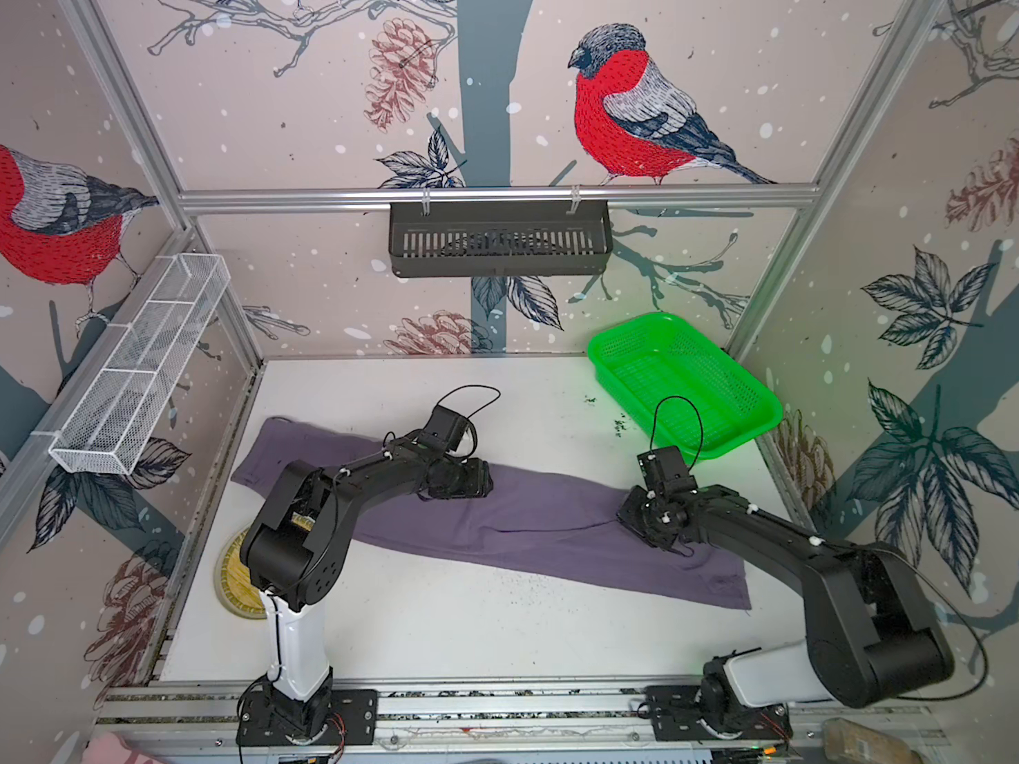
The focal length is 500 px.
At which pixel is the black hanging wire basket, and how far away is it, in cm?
(501, 237), 108.9 cm
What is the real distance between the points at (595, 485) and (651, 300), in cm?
47.2
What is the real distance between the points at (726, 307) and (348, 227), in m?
0.884
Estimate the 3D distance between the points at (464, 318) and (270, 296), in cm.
45.8
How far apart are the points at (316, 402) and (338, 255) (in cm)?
34.3
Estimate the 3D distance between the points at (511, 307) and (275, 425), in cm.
60.1
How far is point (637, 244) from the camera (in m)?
1.067
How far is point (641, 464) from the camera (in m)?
0.782
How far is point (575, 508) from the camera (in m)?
0.965
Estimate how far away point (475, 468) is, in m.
0.885
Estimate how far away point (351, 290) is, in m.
1.161
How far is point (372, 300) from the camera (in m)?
1.171
